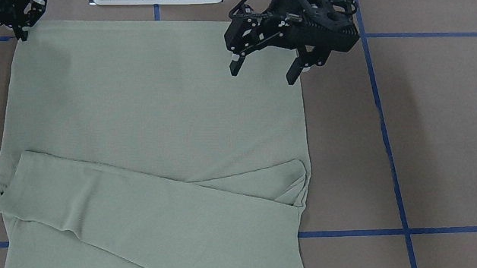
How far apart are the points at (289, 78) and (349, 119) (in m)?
0.218
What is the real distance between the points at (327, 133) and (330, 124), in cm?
1.8
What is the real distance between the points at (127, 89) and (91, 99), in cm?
6.8
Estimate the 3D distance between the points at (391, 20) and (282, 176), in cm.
43.1
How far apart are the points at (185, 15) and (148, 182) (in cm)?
36.4
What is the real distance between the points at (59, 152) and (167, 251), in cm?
25.3
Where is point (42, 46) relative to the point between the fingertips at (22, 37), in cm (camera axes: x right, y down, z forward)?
3.8, 1.8, -0.3
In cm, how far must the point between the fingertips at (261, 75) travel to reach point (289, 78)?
4.4
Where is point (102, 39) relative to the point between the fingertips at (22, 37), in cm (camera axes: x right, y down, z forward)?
14.8, 0.0, 1.1
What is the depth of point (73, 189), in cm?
85.5
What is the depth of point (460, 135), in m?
0.939
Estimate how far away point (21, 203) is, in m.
0.842
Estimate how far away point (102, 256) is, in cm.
81.0
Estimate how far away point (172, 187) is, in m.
0.855
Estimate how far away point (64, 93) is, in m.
0.935
